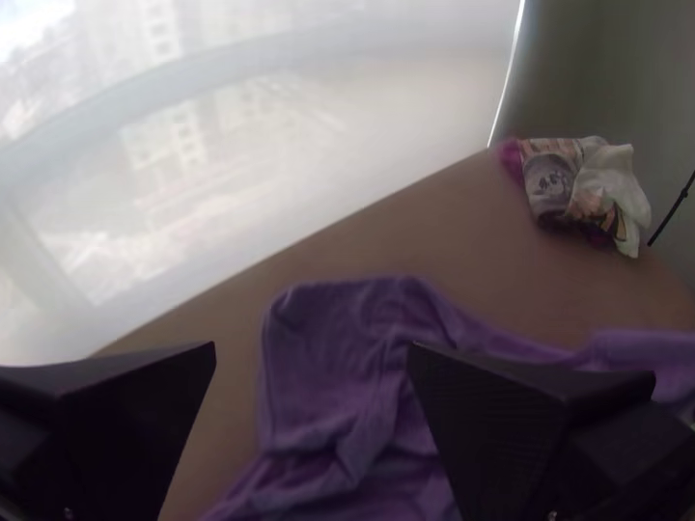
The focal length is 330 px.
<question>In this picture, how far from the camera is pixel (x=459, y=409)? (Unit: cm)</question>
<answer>7.6</answer>
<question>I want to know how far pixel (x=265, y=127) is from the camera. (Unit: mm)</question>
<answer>553</answer>
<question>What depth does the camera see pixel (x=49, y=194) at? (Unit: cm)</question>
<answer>35.9</answer>
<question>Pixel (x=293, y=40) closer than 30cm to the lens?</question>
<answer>Nope</answer>
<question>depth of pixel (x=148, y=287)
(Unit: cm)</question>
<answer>59.9</answer>
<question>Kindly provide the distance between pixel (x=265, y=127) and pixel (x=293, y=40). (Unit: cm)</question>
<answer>17.0</answer>
